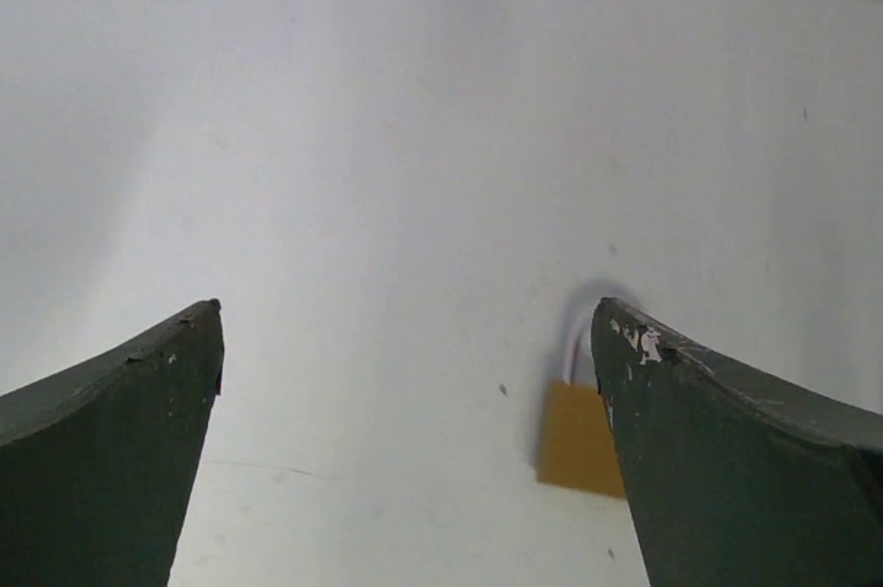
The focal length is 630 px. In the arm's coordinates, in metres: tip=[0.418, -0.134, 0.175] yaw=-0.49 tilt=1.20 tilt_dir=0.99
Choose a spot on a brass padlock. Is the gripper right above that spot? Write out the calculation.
Brass padlock: pixel (578, 435)
Where the gripper would land: (329, 380)
Gap right in the image ~ 0.120 m
Gap up in the image ~ -0.025 m
Image right, in the arm's axes = (cos(yaw), sin(yaw)) = (cos(-0.49), sin(-0.49)) = (0.882, -0.471)
Image up, in the arm's axes = (-sin(yaw), cos(yaw)) = (0.471, 0.882)
Move = gap right * image right + gap up * image up = 0.120 * (0.882, -0.471) + (-0.025) * (0.471, 0.882) = (0.094, -0.079) m
Target = tip + move = (0.418, -0.134) + (0.094, -0.079) = (0.512, -0.213) m
Distance to move = sqrt(0.094**2 + (-0.079)**2) = 0.123 m
Lined up (within 0.02 m)? 0.123 >= 0.02, so no
